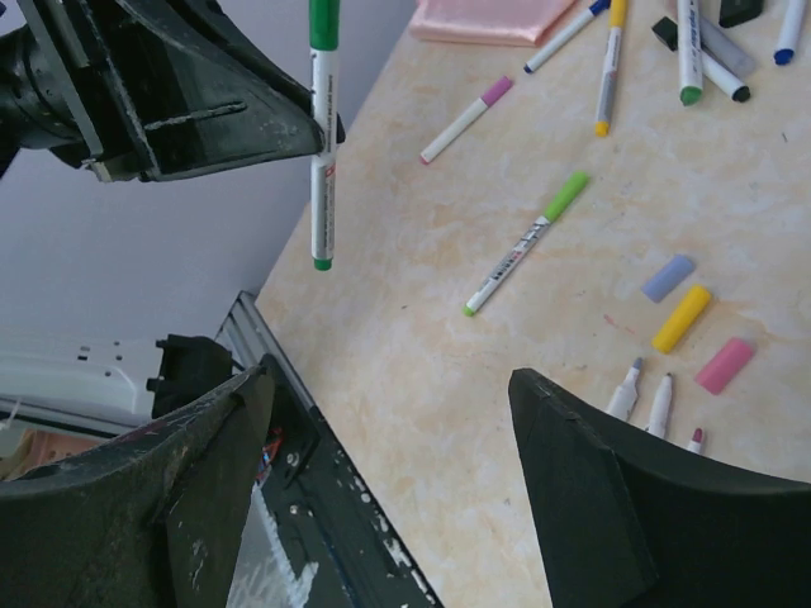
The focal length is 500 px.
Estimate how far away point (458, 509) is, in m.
0.355
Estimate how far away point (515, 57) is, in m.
0.500
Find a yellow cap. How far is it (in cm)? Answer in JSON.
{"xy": [697, 298], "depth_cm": 27.3}
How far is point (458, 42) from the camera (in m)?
0.594
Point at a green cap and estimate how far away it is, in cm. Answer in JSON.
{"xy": [578, 180], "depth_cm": 37.0}
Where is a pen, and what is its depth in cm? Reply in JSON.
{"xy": [322, 34], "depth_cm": 17.7}
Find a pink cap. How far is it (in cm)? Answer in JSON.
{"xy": [736, 354], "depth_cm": 25.4}
